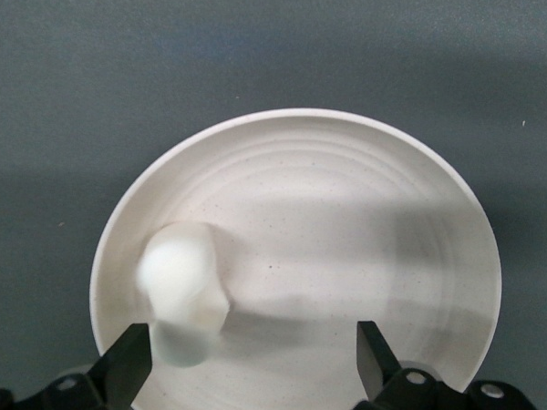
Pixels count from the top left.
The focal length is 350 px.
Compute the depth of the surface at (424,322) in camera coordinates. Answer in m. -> 0.191 m
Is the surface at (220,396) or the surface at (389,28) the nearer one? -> The surface at (389,28)
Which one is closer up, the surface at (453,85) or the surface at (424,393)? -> The surface at (424,393)
